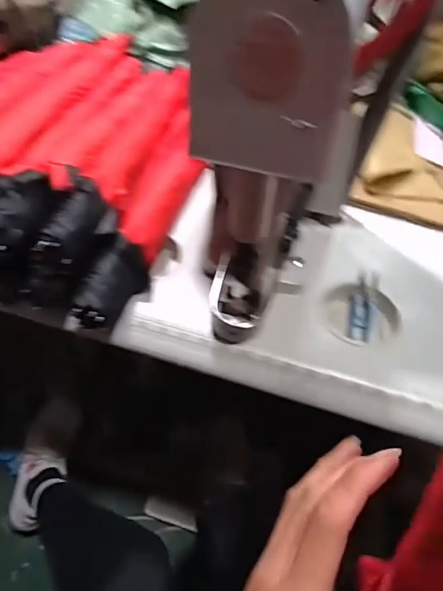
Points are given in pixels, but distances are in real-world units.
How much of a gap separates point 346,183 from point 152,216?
10.24 inches

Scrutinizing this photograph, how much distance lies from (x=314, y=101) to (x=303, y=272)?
305mm

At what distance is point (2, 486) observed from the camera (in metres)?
1.109

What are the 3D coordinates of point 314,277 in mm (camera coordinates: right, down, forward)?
(121, -23, 629)

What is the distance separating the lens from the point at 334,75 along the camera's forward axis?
32.7cm

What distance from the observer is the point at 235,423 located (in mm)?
1103

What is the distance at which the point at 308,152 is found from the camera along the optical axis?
0.370 m

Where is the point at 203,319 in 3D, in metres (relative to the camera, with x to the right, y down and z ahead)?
(-0.022, 0.029, 0.583)

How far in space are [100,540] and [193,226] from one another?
467 millimetres

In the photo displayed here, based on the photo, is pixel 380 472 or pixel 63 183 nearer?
pixel 380 472

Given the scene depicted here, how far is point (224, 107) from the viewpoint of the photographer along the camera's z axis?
14.44 inches

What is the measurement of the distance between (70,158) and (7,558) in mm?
880

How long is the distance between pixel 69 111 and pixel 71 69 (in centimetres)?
15.0

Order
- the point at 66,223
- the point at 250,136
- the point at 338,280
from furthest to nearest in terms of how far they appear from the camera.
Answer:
1. the point at 338,280
2. the point at 66,223
3. the point at 250,136

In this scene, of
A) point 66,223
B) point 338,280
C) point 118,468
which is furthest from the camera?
point 118,468

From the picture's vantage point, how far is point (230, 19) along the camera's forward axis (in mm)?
324

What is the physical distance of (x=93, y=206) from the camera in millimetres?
563

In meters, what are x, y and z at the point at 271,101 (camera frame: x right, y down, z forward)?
(0.037, -0.142, 0.355)

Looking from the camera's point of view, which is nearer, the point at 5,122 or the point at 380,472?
the point at 380,472

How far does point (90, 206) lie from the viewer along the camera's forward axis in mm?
558

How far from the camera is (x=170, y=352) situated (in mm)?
561

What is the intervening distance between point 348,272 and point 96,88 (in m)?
0.490
